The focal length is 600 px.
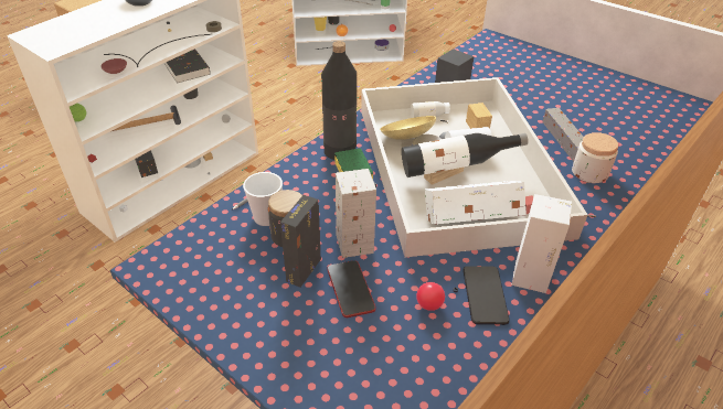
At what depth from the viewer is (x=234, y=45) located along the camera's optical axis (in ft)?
8.072

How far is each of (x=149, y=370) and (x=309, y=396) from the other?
3.379 feet

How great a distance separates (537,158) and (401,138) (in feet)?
1.135

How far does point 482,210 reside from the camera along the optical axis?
1379mm

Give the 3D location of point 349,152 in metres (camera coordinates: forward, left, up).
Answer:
(1.581, 0.033, 0.135)

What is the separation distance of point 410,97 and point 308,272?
716 millimetres

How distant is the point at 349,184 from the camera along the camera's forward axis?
1.243 m

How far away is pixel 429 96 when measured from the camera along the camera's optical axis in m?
1.788

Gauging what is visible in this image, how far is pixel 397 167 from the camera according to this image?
62.57 inches

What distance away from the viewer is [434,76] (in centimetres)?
194.8

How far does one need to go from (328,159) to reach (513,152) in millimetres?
493

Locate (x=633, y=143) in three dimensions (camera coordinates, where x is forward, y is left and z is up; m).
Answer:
(1.682, -0.727, 0.162)

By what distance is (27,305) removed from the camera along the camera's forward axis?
82.20 inches

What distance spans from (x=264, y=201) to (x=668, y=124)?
116.6 centimetres

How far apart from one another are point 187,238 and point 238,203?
157 mm

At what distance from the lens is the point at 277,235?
133.7 centimetres

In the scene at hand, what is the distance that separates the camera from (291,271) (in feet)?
4.108

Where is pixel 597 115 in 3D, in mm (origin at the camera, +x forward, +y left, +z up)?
(1787, -673, 254)
